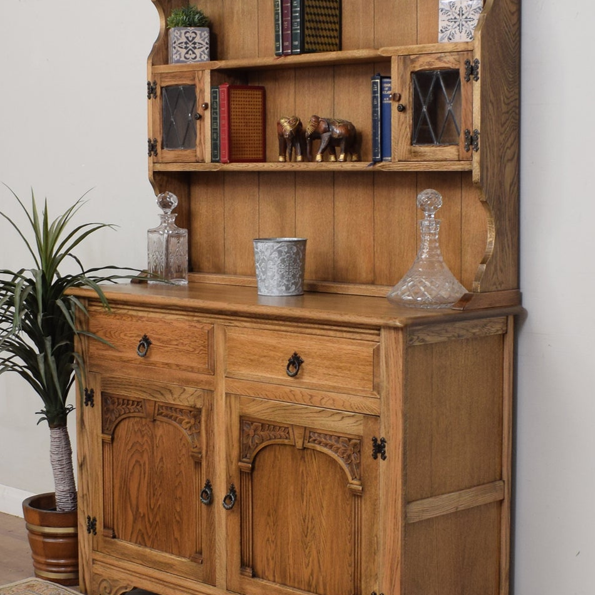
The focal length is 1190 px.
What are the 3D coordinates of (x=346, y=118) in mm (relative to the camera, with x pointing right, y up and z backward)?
(144, 524, -3460)

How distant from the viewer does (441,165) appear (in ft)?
9.91

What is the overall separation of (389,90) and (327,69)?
14.9 inches

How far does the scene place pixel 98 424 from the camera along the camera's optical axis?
362 cm

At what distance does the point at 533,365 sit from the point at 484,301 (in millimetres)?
260

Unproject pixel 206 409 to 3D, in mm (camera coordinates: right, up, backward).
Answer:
(-252, -311, -3280)

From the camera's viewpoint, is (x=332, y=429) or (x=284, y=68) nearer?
(x=332, y=429)

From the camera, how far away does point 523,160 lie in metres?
3.12

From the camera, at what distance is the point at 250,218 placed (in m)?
3.74

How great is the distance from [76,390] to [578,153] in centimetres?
168

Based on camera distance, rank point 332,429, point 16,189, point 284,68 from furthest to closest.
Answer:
point 16,189 > point 284,68 > point 332,429

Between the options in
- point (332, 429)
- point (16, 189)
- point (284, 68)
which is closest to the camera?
point (332, 429)

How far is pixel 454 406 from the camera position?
2986mm

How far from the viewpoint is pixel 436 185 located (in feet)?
10.8

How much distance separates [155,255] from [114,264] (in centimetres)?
57

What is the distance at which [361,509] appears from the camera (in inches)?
116

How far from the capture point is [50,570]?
150 inches

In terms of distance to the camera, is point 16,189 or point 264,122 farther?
point 16,189

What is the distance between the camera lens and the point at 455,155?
3.01 m

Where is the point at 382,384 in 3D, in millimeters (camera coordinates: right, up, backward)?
(204, -210, -2847)

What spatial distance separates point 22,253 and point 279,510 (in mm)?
1971

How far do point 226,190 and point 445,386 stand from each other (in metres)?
1.18

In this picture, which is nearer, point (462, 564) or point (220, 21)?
point (462, 564)
